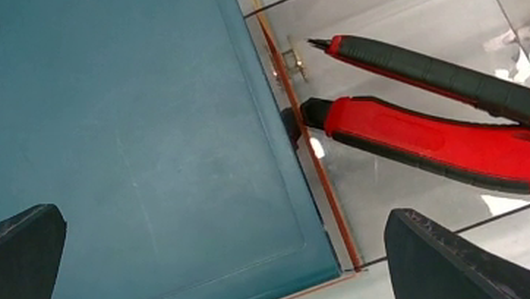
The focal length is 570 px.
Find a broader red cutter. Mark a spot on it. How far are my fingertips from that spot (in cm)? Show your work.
Where the fingertips would meet: pixel (223, 219), depth: about 14.9 cm
Broader red cutter: pixel (441, 138), depth: about 33.3 cm
Ahead = object depth - fingertip depth = 33.3 - 14.9 = 18.4 cm
Right of the fingertips: about 12.0 cm
Down from the fingertips: about -2.6 cm
Straight-line distance = sqrt(ahead^2 + right^2 + down^2) = sqrt(18.4^2 + 12.0^2 + (-2.6)^2) = 22.1 cm
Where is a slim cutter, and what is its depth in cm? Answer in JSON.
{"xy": [441, 79], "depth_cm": 32.4}
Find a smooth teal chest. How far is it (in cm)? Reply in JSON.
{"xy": [3, 43], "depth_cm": 27.3}
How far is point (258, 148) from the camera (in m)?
0.228
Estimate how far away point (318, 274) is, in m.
0.211
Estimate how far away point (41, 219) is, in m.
0.136
